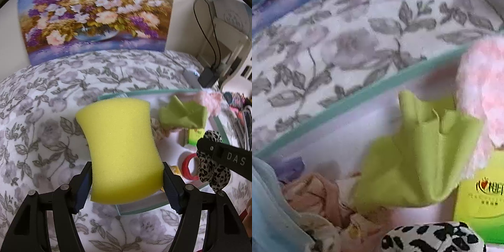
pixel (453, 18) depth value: 297 millimeters
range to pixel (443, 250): 95 millimeters
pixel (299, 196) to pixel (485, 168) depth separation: 28 millimeters
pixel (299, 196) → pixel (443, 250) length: 138 millimeters
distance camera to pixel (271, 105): 347 millimeters
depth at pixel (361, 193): 180 millimeters
